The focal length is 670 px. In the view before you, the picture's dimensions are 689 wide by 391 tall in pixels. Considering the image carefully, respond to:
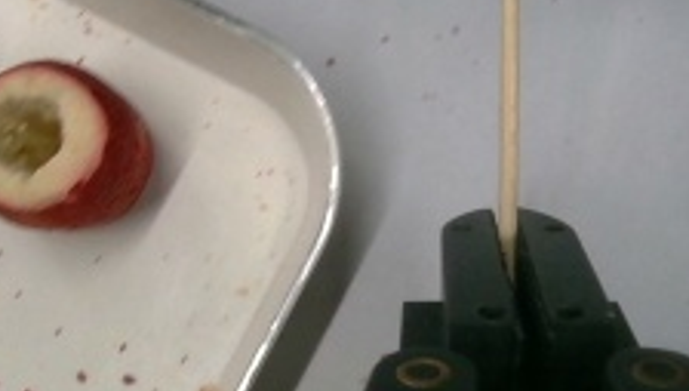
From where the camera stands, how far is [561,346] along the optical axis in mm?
70

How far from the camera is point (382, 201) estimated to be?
134 millimetres

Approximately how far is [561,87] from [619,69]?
0.013m

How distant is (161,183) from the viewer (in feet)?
0.456

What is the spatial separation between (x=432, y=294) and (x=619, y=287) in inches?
1.45

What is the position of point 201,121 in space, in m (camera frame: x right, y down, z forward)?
(-0.028, -0.015, 0.140)

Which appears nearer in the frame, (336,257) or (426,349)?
(426,349)

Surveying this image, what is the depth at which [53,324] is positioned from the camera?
0.451ft

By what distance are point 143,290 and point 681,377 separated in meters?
0.103

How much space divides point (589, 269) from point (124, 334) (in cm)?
9.3

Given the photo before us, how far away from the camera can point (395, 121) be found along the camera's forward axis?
0.136m

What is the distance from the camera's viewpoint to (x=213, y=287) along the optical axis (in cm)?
13.4

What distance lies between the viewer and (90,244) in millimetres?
139

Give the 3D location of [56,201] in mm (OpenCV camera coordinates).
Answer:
(-48, 1, 121)

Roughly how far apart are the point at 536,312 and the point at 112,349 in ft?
0.297

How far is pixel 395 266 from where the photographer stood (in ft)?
0.432

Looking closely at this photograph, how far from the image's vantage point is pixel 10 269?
14.1 cm

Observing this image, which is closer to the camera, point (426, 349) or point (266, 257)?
point (426, 349)

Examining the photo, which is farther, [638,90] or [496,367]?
[638,90]

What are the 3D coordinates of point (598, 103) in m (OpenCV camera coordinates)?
(0.051, -0.019, 0.130)

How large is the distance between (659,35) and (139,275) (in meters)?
0.115
